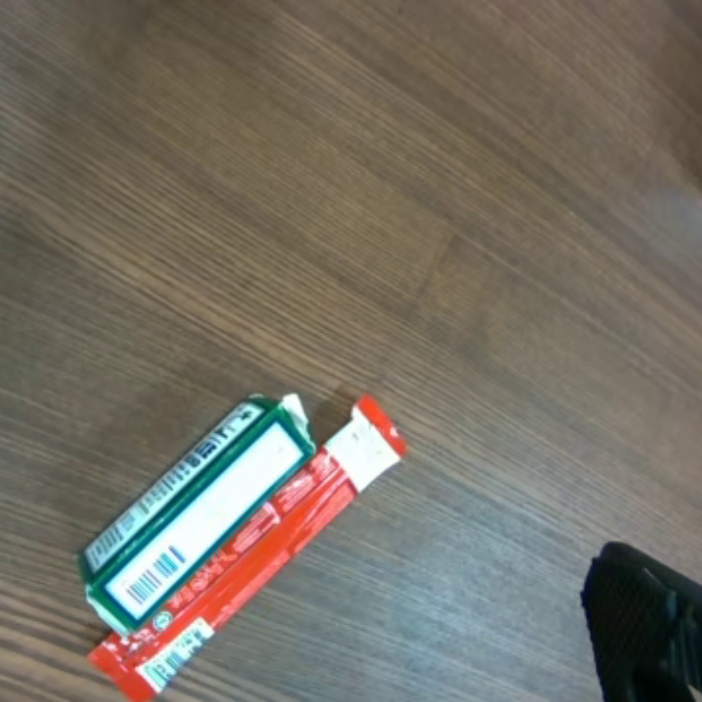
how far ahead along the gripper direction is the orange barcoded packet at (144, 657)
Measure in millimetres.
~99 millimetres

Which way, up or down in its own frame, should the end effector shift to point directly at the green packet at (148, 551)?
Down

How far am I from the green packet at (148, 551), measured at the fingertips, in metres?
~0.136 metres

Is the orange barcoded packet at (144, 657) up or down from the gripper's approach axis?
Down

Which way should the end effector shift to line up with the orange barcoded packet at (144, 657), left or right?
Left

